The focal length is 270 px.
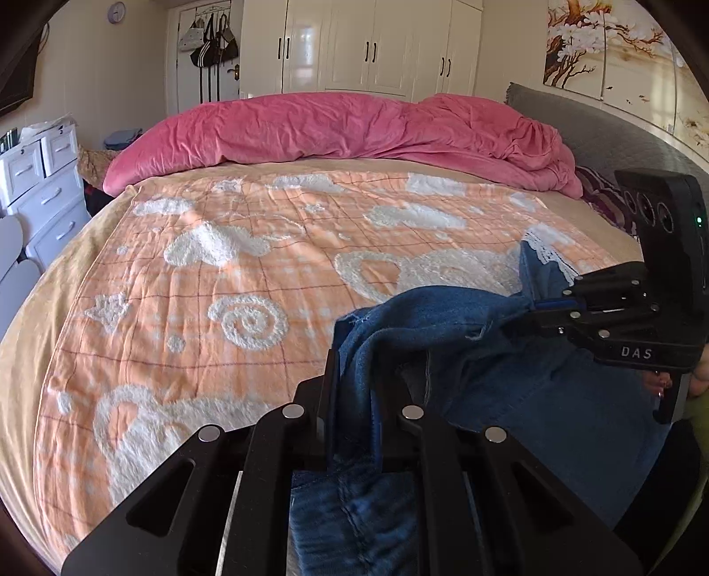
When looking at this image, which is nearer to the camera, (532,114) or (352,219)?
(352,219)

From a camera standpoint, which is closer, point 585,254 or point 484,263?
point 484,263

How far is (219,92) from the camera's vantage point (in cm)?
212.8

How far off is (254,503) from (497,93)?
9.999ft

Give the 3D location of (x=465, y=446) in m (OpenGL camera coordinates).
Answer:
(0.034, -0.046, -0.066)

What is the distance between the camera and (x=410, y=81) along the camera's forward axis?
2.03 meters

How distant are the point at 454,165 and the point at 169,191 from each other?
763mm

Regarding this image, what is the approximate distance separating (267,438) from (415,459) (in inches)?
1.60

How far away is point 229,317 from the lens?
0.759ft

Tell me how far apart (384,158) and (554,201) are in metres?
0.62

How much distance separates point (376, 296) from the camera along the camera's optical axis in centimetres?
27.3

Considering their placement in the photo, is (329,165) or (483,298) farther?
(329,165)

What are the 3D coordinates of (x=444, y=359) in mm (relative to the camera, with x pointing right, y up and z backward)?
(50, -36, -137)

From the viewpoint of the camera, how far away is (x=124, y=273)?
25.3 centimetres

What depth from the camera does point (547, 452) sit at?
5.01 inches

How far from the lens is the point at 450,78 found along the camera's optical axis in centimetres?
201.1

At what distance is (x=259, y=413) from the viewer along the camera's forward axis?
170 mm

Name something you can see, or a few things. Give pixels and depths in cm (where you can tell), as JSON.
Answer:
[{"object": "orange blanket", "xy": [266, 275], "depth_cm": 27.8}, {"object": "pink duvet", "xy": [355, 129], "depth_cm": 67.0}, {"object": "grey headboard", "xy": [598, 133]}]
